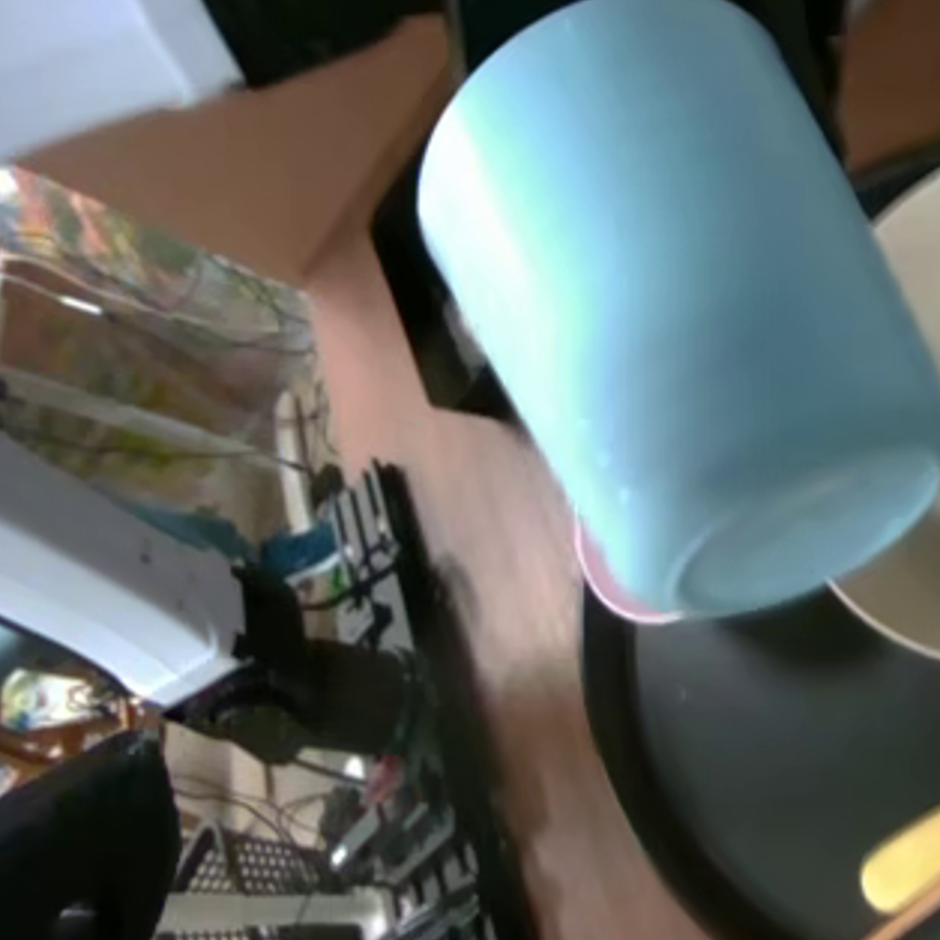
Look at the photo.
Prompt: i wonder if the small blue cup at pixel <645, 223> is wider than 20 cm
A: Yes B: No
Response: B

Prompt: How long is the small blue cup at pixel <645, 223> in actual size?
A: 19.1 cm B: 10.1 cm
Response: B

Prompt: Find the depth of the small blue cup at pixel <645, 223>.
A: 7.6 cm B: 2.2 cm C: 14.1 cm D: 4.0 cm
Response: C

